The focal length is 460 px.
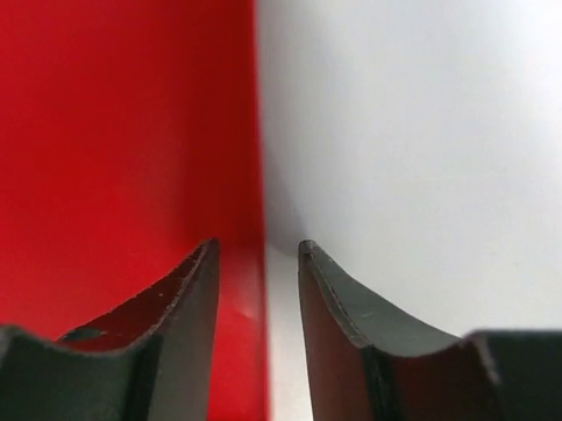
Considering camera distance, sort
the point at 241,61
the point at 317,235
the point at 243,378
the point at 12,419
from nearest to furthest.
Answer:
the point at 12,419 < the point at 241,61 < the point at 317,235 < the point at 243,378

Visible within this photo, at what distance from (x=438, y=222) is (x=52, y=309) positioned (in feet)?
0.463

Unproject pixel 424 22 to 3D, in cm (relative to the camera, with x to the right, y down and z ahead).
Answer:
(3.9, -5.2, 12.5)

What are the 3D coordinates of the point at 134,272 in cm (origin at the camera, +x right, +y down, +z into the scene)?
(-5.2, 2.2, 15.9)

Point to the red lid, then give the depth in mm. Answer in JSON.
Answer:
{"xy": [58, 148], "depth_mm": 144}

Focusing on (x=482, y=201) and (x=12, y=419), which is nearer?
(x=12, y=419)

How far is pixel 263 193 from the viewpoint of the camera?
0.146 metres

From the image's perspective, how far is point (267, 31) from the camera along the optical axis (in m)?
0.128

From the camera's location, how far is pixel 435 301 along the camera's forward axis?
6.21 inches

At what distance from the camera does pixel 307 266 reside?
12.2cm

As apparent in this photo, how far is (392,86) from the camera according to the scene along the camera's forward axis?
0.132 metres

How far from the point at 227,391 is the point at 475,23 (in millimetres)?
150

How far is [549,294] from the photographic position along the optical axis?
0.505ft

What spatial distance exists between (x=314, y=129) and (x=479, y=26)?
5.3cm

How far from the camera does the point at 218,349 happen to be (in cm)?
16.9

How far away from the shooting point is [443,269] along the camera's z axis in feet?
0.502

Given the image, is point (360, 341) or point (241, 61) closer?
point (360, 341)
